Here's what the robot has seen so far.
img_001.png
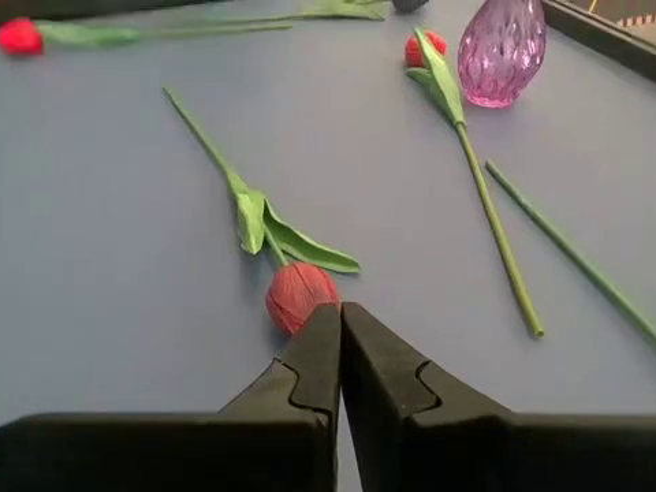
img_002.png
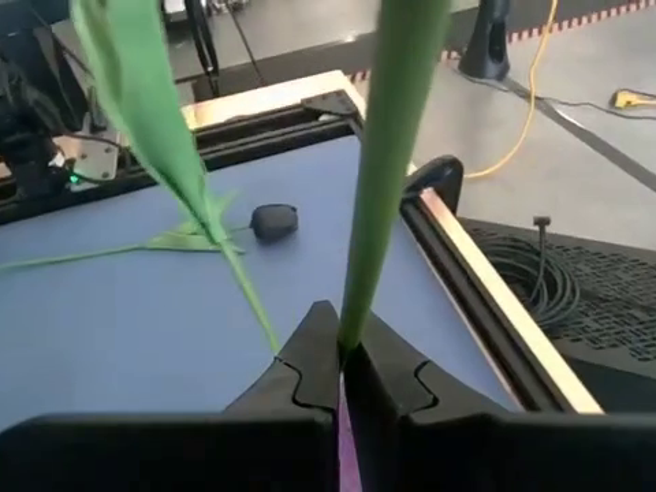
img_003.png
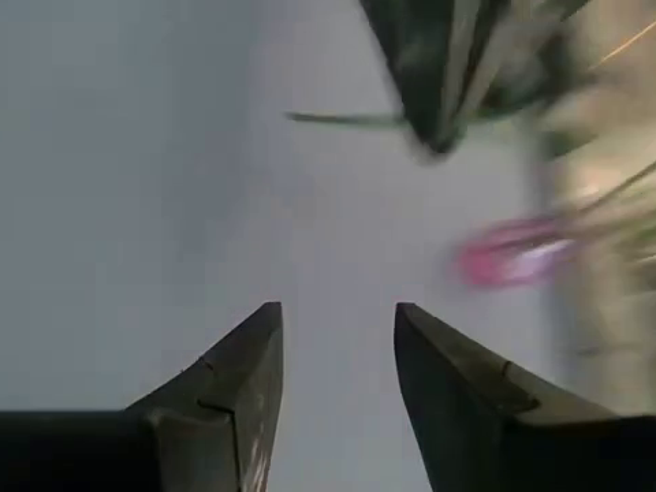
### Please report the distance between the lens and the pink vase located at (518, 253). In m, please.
I'd say 0.374 metres.

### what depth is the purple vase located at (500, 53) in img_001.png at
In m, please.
Estimated at 0.328 metres.

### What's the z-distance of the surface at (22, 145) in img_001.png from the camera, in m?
About 0.343 metres from the camera.

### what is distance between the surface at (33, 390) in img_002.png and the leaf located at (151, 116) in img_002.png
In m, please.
approx 0.312 metres

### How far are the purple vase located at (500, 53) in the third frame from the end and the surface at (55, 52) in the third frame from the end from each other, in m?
I get 0.487 metres.

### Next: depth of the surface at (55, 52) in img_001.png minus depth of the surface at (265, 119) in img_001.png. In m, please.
Something like 0.137 metres.

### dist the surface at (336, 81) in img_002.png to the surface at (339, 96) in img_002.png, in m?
0.056 metres

